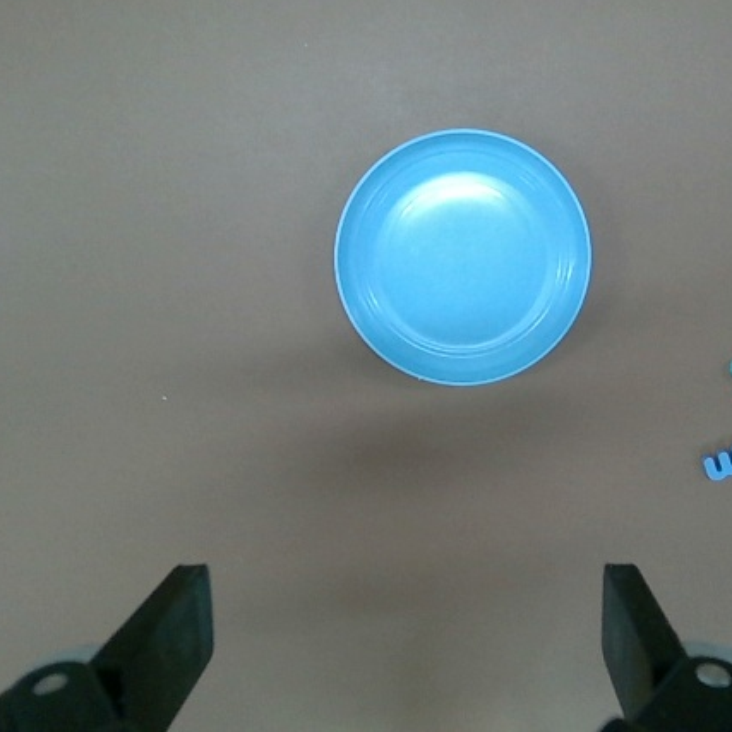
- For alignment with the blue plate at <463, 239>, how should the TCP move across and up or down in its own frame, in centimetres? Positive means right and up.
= 2.0, 10.0
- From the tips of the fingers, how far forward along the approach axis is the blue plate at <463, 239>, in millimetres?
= 372
